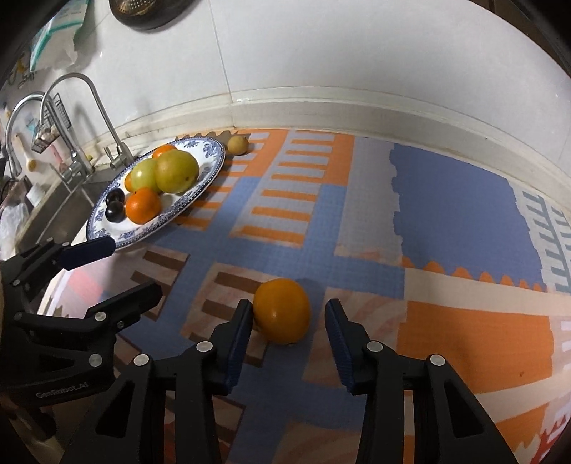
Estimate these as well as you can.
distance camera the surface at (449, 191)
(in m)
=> 0.181 m
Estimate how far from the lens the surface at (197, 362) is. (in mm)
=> 66 mm
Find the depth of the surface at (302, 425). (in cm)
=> 9.0 cm
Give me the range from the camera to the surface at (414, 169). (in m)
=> 0.204 m
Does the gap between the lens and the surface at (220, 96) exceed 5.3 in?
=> Yes
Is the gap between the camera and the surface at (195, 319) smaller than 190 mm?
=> Yes
